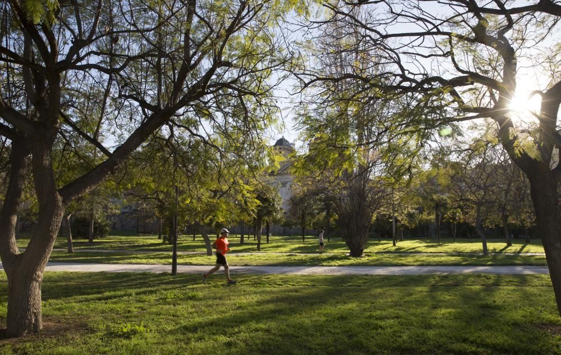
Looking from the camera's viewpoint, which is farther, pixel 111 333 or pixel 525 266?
pixel 525 266

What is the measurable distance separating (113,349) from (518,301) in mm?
7958

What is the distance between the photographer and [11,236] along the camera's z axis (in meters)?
6.22

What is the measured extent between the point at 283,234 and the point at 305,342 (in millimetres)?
65681

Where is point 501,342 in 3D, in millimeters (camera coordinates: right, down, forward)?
(3032, 2262, 5594)

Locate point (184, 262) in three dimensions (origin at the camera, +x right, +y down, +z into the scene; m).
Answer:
(-4.26, 3.76, 18.02)

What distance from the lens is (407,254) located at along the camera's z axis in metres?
23.8

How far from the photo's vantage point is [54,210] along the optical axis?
5.93m

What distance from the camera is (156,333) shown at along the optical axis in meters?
6.01

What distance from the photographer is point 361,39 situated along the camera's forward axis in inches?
271

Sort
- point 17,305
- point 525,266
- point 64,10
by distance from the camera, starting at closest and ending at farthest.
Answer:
1. point 17,305
2. point 64,10
3. point 525,266

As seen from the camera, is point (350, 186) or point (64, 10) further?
point (350, 186)

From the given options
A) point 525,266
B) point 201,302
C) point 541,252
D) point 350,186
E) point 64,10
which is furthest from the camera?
point 541,252

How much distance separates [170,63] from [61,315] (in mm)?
4945

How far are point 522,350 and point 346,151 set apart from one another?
3669mm

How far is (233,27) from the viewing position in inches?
252

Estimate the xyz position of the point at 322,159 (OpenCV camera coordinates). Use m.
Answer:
(0.68, -0.29, 6.58)

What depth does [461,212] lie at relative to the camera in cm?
2892

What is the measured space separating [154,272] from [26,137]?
8.06 m

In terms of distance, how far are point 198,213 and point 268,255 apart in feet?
44.4

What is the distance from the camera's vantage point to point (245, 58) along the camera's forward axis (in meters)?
7.30

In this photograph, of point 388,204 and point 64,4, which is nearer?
point 64,4

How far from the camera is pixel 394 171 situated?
21.9ft
